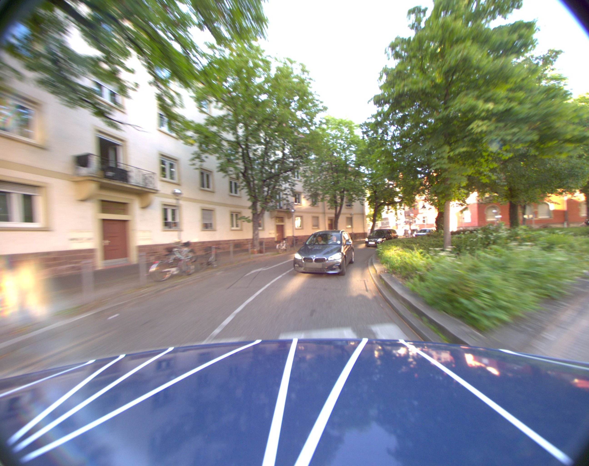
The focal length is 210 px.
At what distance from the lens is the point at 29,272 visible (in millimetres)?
7220

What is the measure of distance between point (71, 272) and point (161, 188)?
5.98 meters

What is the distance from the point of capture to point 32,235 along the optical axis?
288 inches

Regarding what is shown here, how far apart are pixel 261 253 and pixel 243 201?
6.49 metres

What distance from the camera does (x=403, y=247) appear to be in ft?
32.5

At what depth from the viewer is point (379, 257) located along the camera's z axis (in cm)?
888

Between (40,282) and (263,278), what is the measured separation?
795 cm

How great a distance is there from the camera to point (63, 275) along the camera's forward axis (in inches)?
318

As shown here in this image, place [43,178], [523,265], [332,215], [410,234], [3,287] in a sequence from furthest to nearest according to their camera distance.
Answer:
[410,234] → [332,215] → [43,178] → [3,287] → [523,265]

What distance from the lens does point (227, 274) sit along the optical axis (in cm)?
892

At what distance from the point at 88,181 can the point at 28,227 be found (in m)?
2.39

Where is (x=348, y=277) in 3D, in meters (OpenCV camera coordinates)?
(1.92, 1.52, 7.50)

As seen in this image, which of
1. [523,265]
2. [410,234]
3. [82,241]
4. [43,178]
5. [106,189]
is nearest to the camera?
[523,265]

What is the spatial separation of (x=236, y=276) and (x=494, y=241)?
30.9 ft

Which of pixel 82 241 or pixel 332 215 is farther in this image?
pixel 332 215

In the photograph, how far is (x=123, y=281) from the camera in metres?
7.61

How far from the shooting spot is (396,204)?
101 ft

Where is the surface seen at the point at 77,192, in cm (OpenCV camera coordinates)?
(-900, -176, 853)

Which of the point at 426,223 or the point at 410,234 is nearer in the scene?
the point at 410,234

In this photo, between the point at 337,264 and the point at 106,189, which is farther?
the point at 106,189

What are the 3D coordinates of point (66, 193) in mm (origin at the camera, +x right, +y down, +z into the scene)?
(-9191, -1670, 8300)

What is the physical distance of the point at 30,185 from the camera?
7.28 m

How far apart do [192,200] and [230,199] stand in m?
3.79
